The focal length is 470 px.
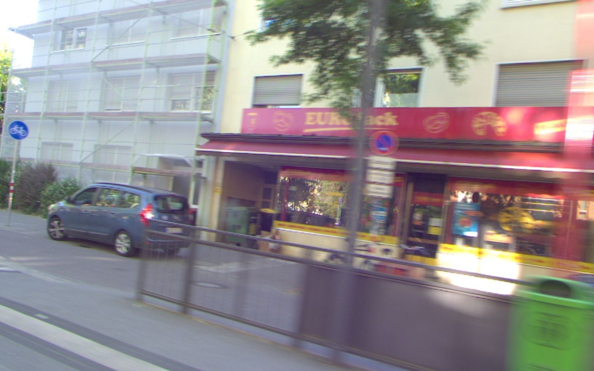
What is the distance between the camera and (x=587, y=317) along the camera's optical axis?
2758mm

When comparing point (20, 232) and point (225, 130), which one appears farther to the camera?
point (225, 130)

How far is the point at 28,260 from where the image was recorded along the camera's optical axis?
8.29 metres

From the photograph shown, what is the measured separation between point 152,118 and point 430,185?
10231mm

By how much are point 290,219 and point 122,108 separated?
898 centimetres

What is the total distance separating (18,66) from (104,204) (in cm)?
1406

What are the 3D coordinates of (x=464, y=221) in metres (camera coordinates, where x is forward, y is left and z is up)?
(12.65, -4.45, -0.93)

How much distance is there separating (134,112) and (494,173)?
14.3 m

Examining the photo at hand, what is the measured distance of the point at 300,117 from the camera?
47.8 feet

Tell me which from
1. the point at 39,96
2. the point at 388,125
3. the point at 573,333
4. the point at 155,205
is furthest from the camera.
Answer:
the point at 39,96

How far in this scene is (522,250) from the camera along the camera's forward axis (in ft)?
46.3

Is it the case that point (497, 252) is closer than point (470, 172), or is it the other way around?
point (470, 172)

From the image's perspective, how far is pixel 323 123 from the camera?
1417cm

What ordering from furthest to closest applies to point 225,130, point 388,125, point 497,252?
point 225,130 > point 497,252 > point 388,125

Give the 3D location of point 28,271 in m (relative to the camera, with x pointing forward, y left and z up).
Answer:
(7.09, 4.11, -1.27)

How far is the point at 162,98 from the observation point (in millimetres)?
18531

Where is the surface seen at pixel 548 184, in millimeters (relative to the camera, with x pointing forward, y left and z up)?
(11813, -6155, 17)

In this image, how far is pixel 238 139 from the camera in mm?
15495

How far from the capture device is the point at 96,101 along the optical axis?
20.5 metres

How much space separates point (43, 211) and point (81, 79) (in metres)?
5.96

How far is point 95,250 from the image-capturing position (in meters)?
11.6

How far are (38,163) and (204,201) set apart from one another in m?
9.10

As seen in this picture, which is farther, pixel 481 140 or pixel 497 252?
pixel 497 252
